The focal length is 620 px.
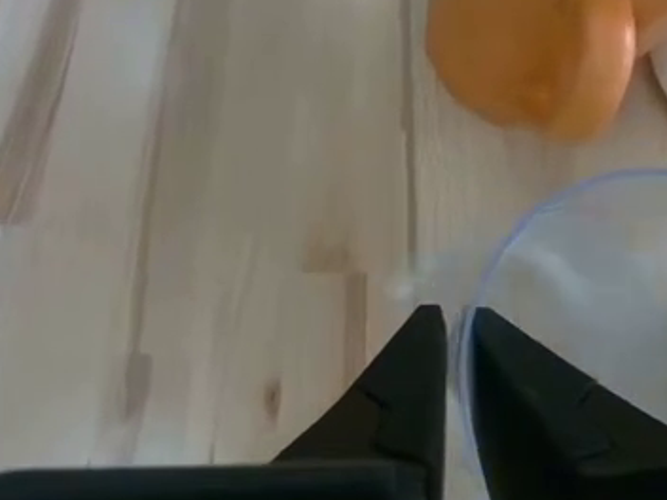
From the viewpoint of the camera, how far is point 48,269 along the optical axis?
0.33 meters

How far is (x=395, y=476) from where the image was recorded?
0.04 metres

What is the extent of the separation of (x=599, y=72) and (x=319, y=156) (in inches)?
9.65

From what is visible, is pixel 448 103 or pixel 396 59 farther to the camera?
pixel 396 59

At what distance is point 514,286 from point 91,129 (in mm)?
265

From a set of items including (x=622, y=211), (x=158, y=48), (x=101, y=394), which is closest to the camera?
(x=622, y=211)

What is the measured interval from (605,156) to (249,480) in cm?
21.8

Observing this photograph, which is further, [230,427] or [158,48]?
[158,48]

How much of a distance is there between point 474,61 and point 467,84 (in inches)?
0.49

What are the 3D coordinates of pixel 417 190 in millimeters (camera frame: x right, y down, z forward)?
(29, -20, 208)

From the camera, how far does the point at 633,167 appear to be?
0.22 meters

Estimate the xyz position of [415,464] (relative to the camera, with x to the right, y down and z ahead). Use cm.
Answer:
(0.8, 2.0, 5.7)

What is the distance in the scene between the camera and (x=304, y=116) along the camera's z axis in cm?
37.7

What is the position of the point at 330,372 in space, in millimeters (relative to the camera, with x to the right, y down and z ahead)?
(0, 64, 331)

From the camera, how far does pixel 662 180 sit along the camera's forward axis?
219 mm

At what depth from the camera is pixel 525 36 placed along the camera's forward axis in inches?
6.58

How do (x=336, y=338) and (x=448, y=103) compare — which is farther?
(x=336, y=338)

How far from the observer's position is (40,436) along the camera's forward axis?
0.31 m

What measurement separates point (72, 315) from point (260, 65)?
0.589 ft

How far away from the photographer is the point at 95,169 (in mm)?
354

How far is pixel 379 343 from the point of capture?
0.34 m

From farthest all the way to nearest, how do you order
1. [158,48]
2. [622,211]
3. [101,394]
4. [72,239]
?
[158,48] > [72,239] > [101,394] > [622,211]

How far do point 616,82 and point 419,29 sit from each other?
11.0cm
